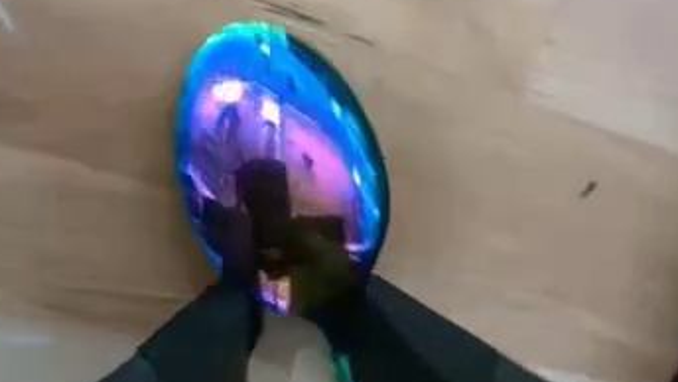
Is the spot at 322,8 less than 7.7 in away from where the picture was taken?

yes

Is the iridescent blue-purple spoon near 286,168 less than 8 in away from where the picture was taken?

yes

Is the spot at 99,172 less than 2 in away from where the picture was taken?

no

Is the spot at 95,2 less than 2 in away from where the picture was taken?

no

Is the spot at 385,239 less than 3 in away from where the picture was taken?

no

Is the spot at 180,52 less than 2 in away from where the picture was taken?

no

